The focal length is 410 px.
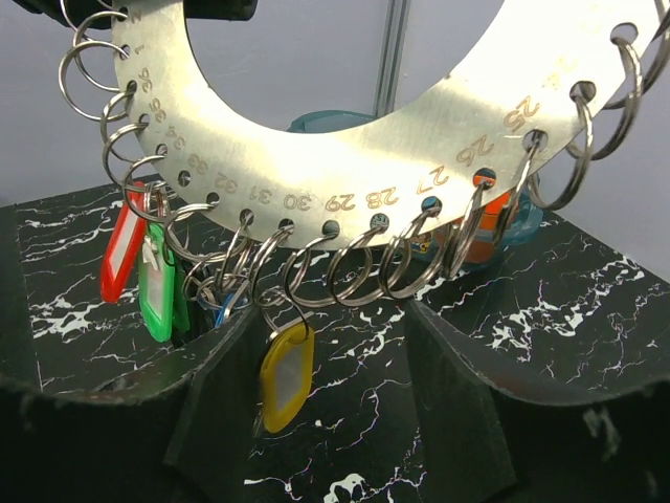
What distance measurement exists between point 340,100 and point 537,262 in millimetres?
494

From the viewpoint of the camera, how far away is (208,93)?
10.5 centimetres

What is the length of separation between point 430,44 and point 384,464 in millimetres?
714

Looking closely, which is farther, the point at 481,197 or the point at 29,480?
the point at 481,197

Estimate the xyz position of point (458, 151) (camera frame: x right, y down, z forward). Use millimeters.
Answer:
(24, -21, 82)

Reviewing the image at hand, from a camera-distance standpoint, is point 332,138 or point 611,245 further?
point 611,245

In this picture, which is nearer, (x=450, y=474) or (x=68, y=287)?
(x=450, y=474)

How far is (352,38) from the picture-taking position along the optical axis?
0.75 m

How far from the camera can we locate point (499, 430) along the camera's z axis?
0.06 meters

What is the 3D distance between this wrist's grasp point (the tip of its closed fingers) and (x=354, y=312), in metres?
0.32

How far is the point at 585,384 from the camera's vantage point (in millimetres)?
416

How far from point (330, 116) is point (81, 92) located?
358mm

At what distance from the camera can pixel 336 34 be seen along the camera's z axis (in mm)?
728

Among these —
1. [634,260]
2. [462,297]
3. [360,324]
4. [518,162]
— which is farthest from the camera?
[634,260]

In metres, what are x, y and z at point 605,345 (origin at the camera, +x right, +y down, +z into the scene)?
(0.300, 0.100, 0.456)

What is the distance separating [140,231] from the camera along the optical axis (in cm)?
13.5

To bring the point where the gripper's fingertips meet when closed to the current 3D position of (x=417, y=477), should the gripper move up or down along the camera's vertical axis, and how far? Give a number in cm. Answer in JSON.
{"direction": "down", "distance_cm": 16.1}

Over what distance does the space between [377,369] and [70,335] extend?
12.17 inches

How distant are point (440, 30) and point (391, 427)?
0.68 meters

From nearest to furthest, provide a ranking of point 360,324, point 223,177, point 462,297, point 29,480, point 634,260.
point 29,480
point 223,177
point 360,324
point 462,297
point 634,260

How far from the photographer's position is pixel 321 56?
29.13 inches

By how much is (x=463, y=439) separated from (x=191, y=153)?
0.09 meters

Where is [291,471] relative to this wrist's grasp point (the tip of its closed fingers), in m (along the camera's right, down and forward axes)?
(-0.037, 0.154, 0.180)

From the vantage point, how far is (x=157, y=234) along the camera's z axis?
128 mm

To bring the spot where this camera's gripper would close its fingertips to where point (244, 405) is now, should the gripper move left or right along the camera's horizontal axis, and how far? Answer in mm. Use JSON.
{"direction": "left", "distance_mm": 25}

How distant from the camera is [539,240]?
0.59 m

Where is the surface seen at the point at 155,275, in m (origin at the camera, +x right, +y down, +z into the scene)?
(-0.061, 0.006, 0.136)
